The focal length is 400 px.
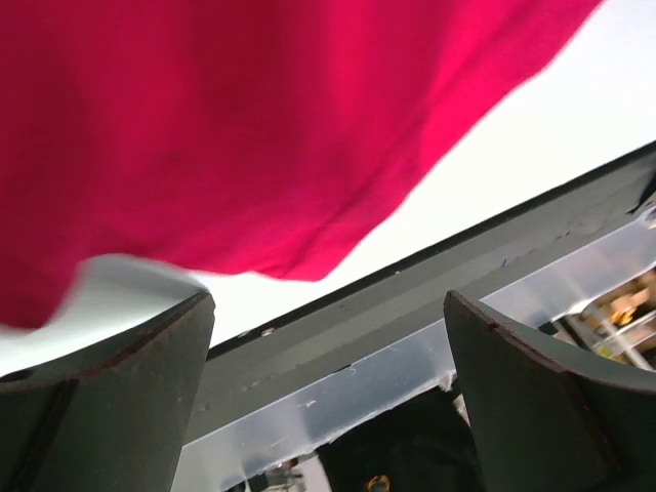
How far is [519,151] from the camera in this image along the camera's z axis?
0.165m

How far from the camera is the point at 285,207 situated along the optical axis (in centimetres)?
12.2

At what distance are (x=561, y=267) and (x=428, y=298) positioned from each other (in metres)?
0.179

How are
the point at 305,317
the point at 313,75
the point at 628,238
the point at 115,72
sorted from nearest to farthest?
the point at 115,72 → the point at 313,75 → the point at 305,317 → the point at 628,238

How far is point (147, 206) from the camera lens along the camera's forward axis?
0.318 ft

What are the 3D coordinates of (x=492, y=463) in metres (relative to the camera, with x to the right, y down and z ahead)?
(0.043, 0.057, 0.105)

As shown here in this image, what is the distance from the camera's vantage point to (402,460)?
75.6 cm

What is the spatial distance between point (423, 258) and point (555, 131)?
0.276 feet

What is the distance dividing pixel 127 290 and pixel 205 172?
51mm

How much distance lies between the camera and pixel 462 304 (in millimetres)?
127

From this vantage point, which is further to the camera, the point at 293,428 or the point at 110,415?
the point at 293,428

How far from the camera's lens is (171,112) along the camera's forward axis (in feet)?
0.265

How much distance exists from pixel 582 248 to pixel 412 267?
0.722 feet

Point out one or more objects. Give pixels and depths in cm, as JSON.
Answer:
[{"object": "red cloth", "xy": [256, 133], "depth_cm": 9.5}]

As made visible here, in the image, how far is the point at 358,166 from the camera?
4.76 inches

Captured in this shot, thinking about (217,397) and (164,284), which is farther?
(217,397)

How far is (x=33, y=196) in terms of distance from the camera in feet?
0.262

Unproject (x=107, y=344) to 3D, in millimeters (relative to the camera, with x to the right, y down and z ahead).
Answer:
(-53, 22, 93)
